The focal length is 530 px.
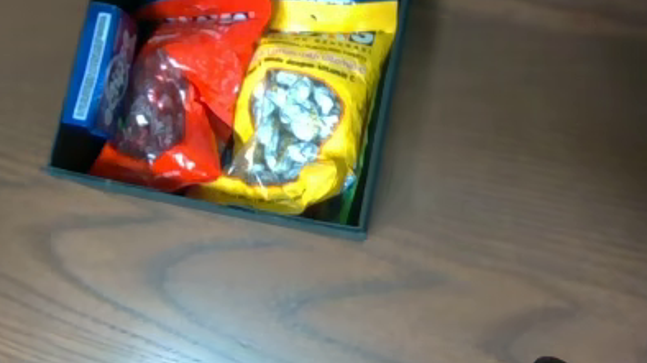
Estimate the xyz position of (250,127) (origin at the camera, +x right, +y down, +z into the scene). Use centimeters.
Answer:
(-4.7, -3.4, 33.7)

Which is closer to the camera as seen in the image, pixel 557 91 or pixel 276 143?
pixel 276 143

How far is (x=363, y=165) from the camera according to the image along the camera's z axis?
0.343 metres

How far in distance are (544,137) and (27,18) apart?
404 mm

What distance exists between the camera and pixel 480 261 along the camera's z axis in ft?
1.196

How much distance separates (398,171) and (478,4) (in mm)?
132

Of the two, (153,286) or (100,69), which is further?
(153,286)

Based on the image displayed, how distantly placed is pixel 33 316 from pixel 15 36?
0.227 metres

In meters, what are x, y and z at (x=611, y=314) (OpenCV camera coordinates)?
(0.180, 0.084, 0.355)

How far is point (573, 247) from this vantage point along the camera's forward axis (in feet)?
1.193

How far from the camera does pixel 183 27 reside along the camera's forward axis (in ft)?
1.117

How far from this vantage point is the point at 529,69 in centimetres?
38.5

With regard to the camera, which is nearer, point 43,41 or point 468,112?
point 468,112

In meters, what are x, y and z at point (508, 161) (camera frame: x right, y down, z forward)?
(0.122, -0.013, 0.375)

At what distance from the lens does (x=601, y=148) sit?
1.225 feet

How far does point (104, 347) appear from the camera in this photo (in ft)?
1.200

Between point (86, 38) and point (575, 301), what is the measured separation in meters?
0.349

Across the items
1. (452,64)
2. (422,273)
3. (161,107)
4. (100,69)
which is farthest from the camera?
(452,64)

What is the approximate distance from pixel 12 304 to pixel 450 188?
0.333 metres

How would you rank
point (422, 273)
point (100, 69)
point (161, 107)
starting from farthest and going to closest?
point (422, 273) → point (161, 107) → point (100, 69)

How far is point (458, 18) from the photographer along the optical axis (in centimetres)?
39.4

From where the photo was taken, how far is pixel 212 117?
1.145ft

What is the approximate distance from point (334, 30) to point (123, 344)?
0.262 meters
